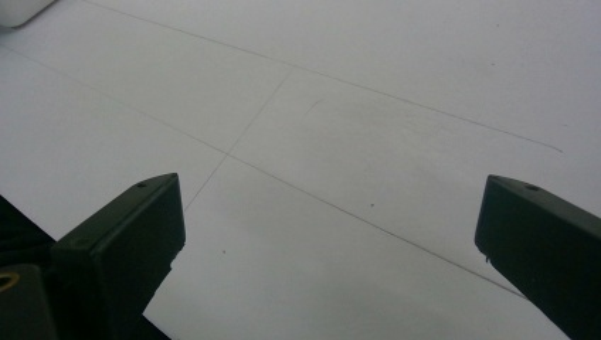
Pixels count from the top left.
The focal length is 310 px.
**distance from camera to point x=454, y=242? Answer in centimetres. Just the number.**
16.8

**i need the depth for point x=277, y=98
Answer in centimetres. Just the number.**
23.8

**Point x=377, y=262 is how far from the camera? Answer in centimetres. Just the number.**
17.0

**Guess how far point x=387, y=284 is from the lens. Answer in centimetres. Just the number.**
16.4

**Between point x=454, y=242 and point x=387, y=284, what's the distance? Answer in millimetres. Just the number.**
43

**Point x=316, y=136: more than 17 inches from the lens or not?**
No.

